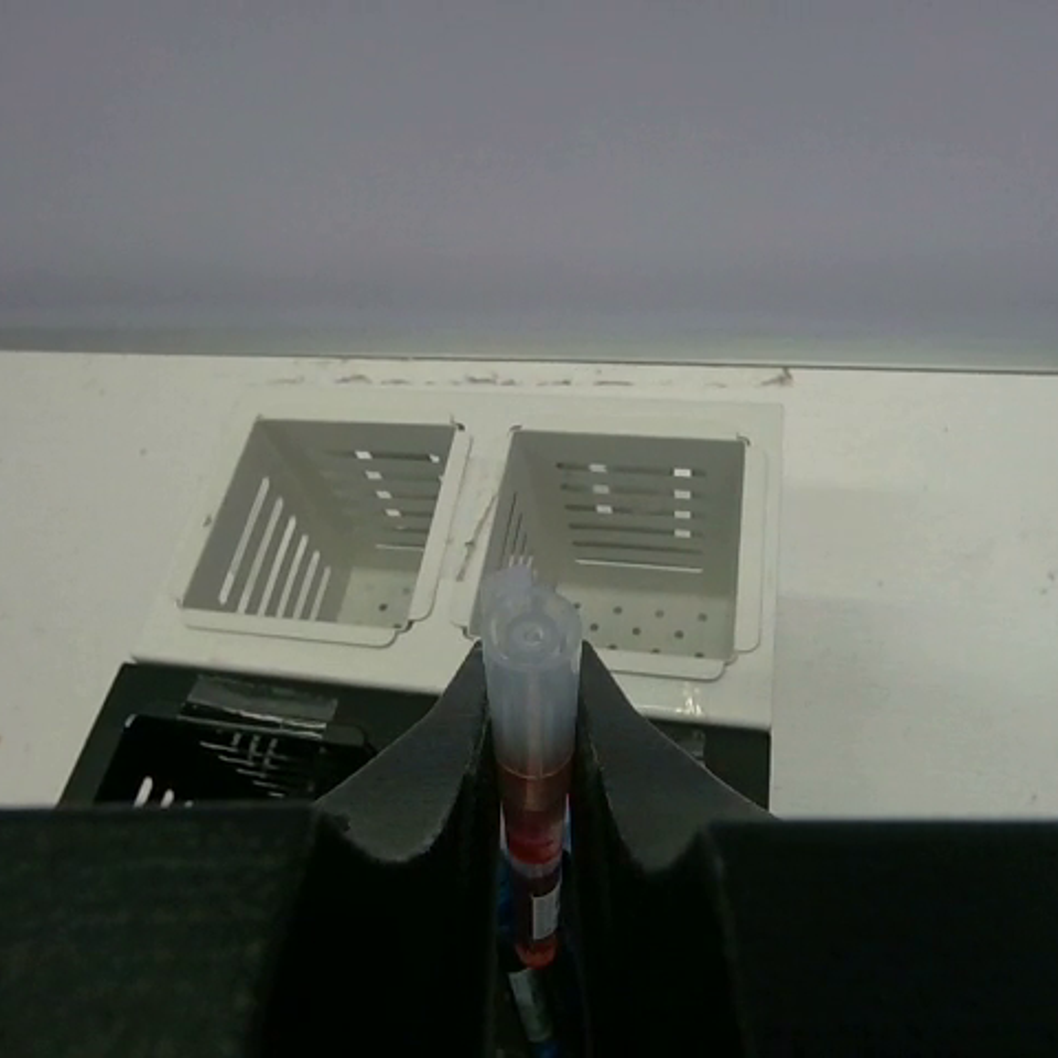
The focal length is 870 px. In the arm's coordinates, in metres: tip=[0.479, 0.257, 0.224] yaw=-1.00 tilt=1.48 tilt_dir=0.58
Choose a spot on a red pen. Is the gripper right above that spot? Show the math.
Red pen: pixel (532, 664)
Spot straight below the gripper: (623, 906)
Gap right in the image ≈ 0.005 m, after correcting for the viewing angle (in raw pixels, the point is left of the landing spot)
Gap up in the image ≈ -0.021 m, after correcting for the viewing angle (in raw pixels, the point is above the landing spot)
Image right, in the arm's axes = (cos(yaw), sin(yaw)) = (cos(-1.00), sin(-1.00)) = (0.540, -0.841)
Image up, in the arm's axes = (-sin(yaw), cos(yaw)) = (0.841, 0.540)
Move = gap right × image right + gap up × image up = 0.005 × (0.540, -0.841) + (-0.021) × (0.841, 0.540) = (-0.015, -0.016) m
Target = tip + move = (0.479, 0.257) + (-0.015, -0.016) = (0.464, 0.241) m
Length of the move = √((-0.015)² + (-0.016)²) = 0.022 m
Lined up (within 0.02 m)? 0.022 ≥ 0.02, so no
